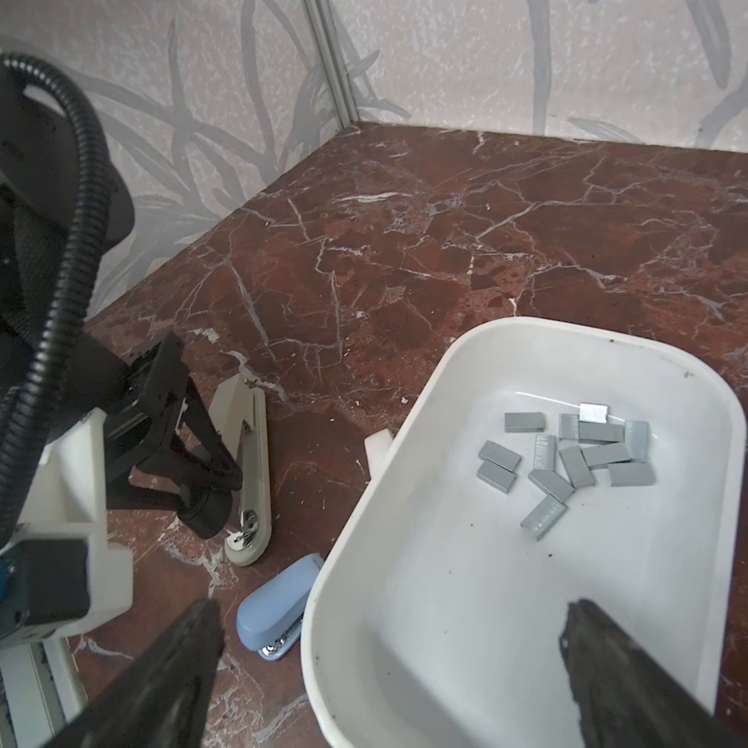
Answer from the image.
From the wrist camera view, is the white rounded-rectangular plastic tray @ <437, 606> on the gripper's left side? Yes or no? no
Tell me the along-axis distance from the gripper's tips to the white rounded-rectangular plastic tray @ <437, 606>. 4.2 inches
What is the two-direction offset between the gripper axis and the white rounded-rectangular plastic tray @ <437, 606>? right: 1.3 inches, down: 5.6 inches
